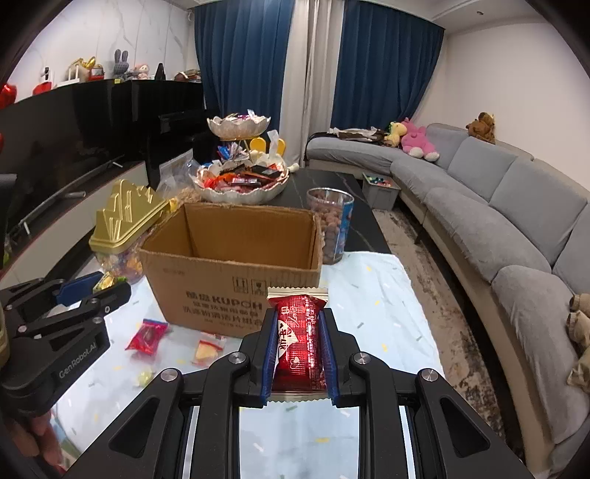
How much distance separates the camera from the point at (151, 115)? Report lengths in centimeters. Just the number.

144.6

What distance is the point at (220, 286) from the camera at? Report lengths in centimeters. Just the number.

25.5

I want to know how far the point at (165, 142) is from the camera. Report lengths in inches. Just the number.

61.5

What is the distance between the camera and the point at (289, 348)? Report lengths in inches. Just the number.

3.9

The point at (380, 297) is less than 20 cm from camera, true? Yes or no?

No.

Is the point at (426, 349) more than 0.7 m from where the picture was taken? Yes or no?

No.

